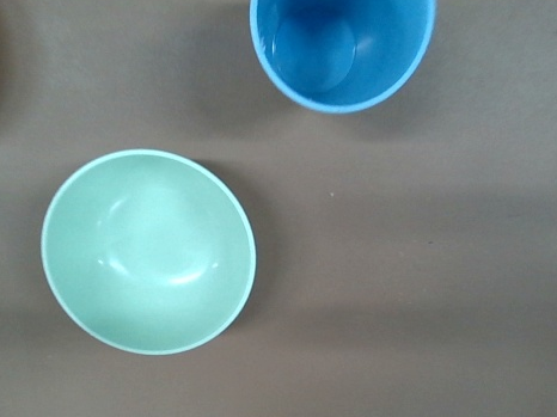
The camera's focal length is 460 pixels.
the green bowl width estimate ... 5.3 inches.
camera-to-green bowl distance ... 13.4 inches.
